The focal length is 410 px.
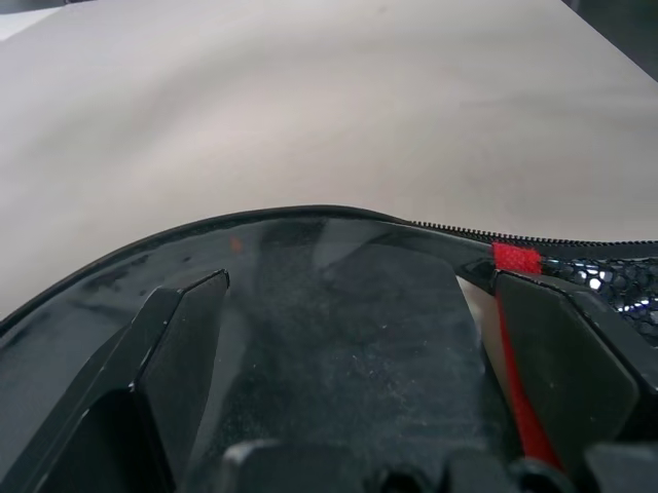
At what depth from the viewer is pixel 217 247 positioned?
0.470ft

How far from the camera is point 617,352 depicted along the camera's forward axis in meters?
0.06

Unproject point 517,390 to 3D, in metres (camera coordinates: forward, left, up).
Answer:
(0.091, -0.043, -0.032)

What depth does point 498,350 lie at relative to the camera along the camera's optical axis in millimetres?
101

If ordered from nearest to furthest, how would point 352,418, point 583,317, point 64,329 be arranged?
1. point 583,317
2. point 352,418
3. point 64,329

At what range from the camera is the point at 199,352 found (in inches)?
3.21

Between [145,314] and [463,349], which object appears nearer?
[145,314]

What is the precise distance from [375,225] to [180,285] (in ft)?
0.24

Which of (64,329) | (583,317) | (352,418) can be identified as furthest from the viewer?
(64,329)

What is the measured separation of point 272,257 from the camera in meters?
0.14

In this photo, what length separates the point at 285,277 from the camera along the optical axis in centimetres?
12.8

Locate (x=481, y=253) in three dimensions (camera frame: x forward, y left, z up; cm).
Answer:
(12.1, -4.6, -0.2)

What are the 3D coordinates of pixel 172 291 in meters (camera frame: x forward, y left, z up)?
(0.077, 0.030, -0.008)

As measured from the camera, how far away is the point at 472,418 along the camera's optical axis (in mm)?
92

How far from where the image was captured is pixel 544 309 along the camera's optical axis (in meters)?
0.08

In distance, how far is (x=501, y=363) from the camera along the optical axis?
0.324 ft

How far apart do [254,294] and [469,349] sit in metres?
0.06

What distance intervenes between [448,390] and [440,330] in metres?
0.02

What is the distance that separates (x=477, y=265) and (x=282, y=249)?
0.203ft

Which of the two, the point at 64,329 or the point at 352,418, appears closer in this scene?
the point at 352,418

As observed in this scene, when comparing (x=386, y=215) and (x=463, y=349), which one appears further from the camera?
(x=386, y=215)

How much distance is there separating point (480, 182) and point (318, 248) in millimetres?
69

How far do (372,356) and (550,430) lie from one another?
0.141 feet
